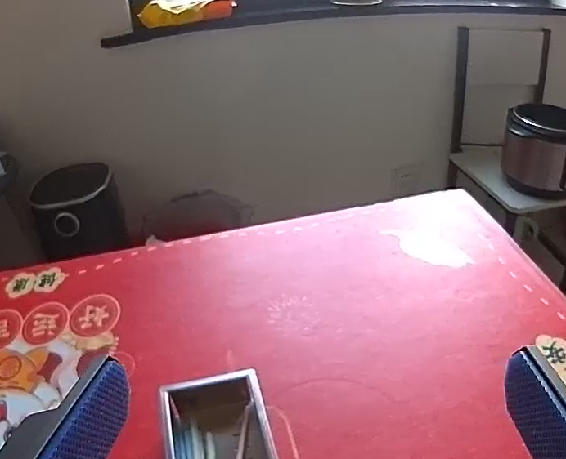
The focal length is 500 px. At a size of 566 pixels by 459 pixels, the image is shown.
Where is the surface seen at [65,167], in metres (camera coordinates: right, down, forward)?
(-0.627, -0.178, 1.351)

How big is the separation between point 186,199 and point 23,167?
50.8cm

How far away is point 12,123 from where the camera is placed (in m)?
1.271

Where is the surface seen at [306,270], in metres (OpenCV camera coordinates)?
(0.031, 0.055, 0.675)

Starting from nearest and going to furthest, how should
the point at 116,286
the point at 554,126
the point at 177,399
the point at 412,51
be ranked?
the point at 177,399 → the point at 116,286 → the point at 554,126 → the point at 412,51

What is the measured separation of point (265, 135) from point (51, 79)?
0.640 m

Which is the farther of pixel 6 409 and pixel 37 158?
pixel 37 158

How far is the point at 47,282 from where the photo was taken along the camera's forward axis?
2.276ft

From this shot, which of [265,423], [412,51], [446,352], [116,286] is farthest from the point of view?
[412,51]

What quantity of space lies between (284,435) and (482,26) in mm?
1401

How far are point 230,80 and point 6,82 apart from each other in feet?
2.091

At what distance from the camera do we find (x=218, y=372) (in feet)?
1.774

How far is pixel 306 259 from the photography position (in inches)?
27.50

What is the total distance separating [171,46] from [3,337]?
92.5 cm

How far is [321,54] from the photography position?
4.484 ft

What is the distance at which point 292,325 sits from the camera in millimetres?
592

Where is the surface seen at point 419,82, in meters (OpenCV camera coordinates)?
(0.415, -0.452, 1.470)

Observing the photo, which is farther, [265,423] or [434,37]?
[434,37]

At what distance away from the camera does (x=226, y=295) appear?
2.129ft

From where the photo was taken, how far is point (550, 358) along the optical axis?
0.502 m

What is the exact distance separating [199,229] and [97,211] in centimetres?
30.2

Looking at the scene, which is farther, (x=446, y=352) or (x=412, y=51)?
(x=412, y=51)

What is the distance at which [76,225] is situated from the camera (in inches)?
47.91
